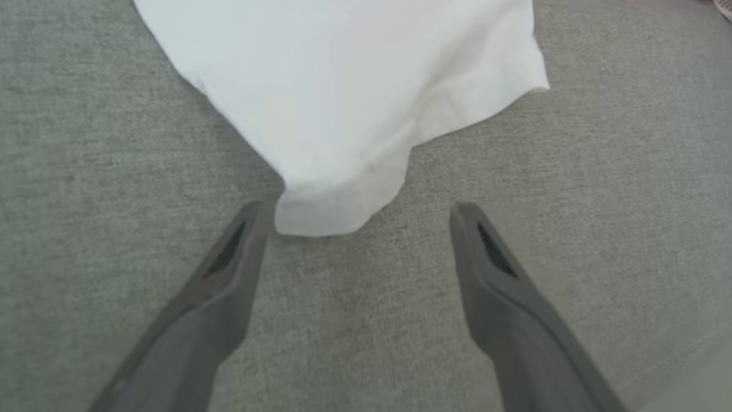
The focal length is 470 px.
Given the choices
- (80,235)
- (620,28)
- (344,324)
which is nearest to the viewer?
(80,235)

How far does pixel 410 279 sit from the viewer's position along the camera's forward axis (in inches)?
5.21

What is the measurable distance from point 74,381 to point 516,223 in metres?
0.127

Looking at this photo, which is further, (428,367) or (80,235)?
(428,367)

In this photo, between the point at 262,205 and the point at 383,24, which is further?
the point at 383,24

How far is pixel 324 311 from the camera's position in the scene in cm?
11.9

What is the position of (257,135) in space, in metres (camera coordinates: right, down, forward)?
(-0.026, -0.017, 0.110)

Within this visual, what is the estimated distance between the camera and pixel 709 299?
0.660ft

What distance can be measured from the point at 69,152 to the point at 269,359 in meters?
0.064

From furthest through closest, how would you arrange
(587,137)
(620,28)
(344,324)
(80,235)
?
(620,28), (587,137), (344,324), (80,235)

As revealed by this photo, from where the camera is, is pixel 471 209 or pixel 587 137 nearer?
pixel 471 209

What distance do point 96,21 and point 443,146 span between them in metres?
0.100

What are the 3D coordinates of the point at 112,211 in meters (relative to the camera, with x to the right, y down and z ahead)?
(-0.054, 0.001, 0.096)

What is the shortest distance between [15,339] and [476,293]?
0.087 metres

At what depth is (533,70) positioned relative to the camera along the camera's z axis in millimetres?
150

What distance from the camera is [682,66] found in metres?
0.223

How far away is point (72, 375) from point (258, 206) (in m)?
0.049

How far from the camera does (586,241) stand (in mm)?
169

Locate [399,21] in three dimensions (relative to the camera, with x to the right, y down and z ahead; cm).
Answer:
(1.0, -5.5, 13.3)

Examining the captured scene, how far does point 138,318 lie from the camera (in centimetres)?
9.8

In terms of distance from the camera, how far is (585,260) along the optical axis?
167 millimetres

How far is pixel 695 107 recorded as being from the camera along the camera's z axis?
0.721 feet

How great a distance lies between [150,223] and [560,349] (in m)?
0.083
